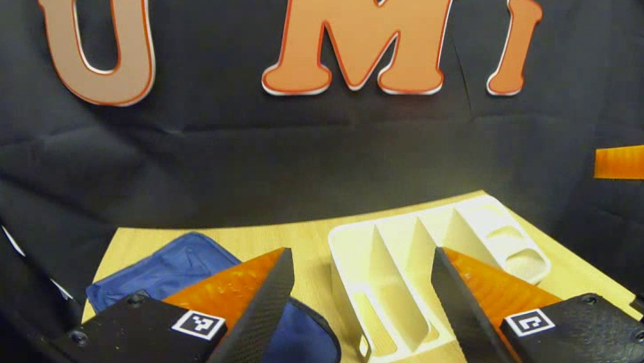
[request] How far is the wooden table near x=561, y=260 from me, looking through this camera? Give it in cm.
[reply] about 48.9 cm
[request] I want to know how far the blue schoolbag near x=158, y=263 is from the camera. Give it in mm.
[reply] about 453 mm
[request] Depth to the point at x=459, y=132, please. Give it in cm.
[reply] about 62.7 cm
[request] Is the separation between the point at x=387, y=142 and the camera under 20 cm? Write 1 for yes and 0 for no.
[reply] 0
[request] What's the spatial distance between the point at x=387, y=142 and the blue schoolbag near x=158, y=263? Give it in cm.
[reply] about 54.9 cm
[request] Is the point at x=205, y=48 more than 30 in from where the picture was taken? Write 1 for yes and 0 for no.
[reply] 0
